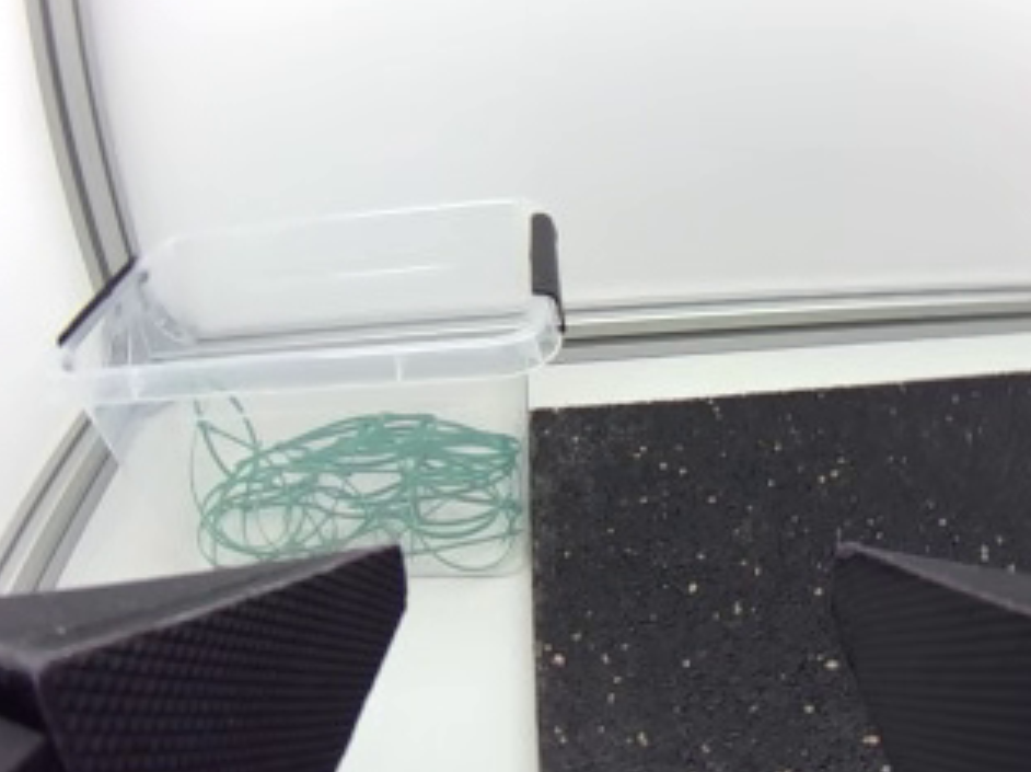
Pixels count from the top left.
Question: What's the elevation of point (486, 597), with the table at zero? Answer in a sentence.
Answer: Relative to the table, the height of point (486, 597) is 0.0 cm.

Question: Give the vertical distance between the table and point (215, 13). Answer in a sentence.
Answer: Point (215, 13) is 31.6 cm above the table.

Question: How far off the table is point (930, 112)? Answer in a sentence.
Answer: Relative to the table, the height of point (930, 112) is 20.4 cm.

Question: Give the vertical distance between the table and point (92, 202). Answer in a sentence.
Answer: Relative to the table, the height of point (92, 202) is 18.5 cm.

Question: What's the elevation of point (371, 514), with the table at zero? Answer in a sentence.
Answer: Point (371, 514) is 5.9 cm above the table.

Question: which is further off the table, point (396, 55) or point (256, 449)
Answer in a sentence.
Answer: Of point (396, 55) and point (256, 449), point (396, 55) is higher.

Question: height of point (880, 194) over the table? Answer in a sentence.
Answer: Measured up from the table, point (880, 194) is at 12.5 cm.

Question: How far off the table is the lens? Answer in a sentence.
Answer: The camera is 34.4 cm above the table.

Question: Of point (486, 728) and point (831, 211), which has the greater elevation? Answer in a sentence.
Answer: The one that's higher is point (831, 211).

